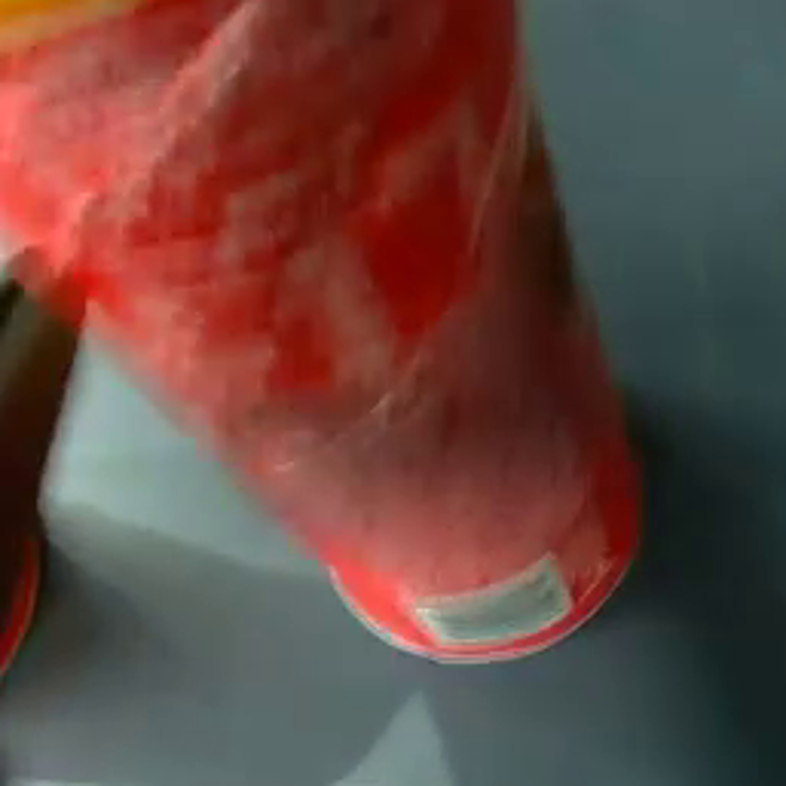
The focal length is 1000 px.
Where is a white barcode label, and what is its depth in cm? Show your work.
Position in the image: (496, 613)
Edge pixels: (430, 633), (564, 587)
Apparent size = √((564 - 430)² + (633 - 587)²) = 142 px
Actual size ≈ 2.4 cm
Depth = focal length × actual size / apparent size = 1000 × 2.4 / 142 = 16.9 cm
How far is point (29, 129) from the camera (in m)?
0.078
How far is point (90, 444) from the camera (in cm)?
24.1
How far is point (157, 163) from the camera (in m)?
0.080
